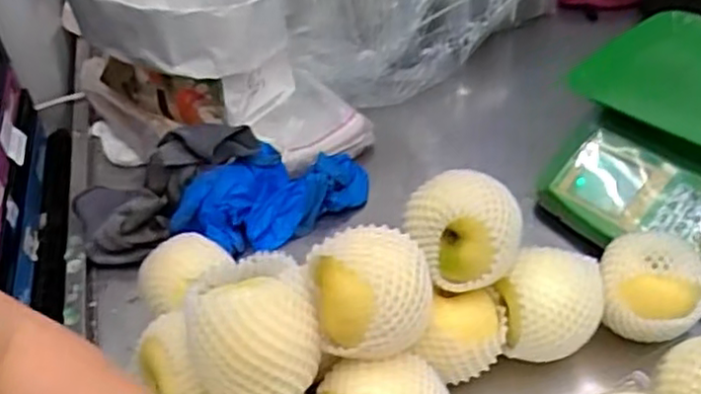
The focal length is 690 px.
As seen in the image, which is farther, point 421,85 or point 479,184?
point 421,85

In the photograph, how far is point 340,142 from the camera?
0.76 meters

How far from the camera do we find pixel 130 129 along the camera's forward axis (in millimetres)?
815

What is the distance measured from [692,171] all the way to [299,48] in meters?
0.43

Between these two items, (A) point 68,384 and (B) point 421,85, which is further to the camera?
(B) point 421,85

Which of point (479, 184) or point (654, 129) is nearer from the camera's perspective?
point (479, 184)

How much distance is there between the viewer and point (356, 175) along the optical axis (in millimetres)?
750

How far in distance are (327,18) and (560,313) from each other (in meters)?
0.46

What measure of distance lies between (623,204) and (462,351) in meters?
0.24

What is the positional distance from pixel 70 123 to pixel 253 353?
610 millimetres

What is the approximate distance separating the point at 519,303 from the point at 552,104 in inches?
12.77

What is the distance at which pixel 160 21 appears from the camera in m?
0.66

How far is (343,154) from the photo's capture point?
0.76m

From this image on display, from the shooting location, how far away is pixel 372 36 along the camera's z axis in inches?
32.33

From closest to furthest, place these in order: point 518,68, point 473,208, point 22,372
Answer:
point 22,372 < point 473,208 < point 518,68

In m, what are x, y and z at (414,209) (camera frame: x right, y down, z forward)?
(0.048, 0.010, 0.526)

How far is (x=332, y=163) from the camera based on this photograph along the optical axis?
74.7 cm

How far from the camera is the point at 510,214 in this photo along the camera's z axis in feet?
1.68

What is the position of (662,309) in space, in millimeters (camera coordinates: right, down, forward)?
(243, 88, 541)

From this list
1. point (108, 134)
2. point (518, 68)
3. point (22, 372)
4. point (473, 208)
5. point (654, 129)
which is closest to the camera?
point (22, 372)

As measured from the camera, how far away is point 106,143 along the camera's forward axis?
2.812ft

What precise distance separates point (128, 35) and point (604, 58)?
499 mm

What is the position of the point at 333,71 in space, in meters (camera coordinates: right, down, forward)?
(-0.020, -0.148, 0.820)
